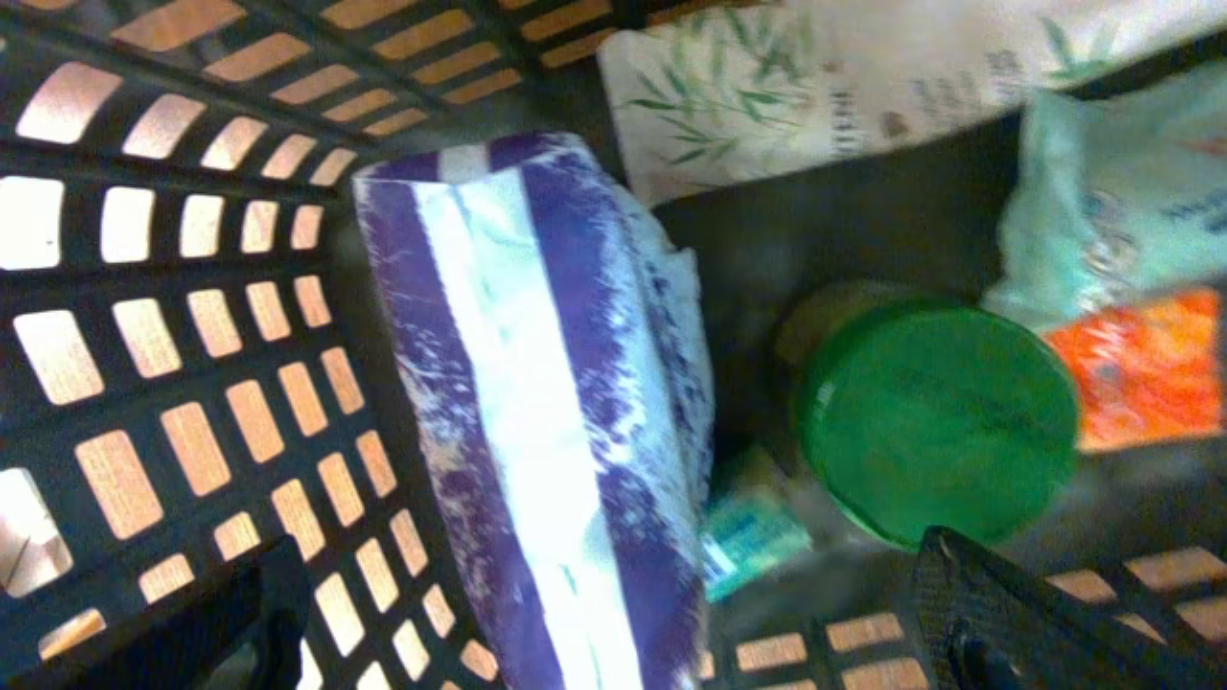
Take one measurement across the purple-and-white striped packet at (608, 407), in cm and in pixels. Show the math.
Physical size ≈ 8.0 cm
Opposite edges: (425, 454), (711, 381)
Size in the image = √((711 − 425)² + (454 − 381)²) = 295 px
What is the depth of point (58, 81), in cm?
12.7
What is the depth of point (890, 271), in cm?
23.0
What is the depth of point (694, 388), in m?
0.169
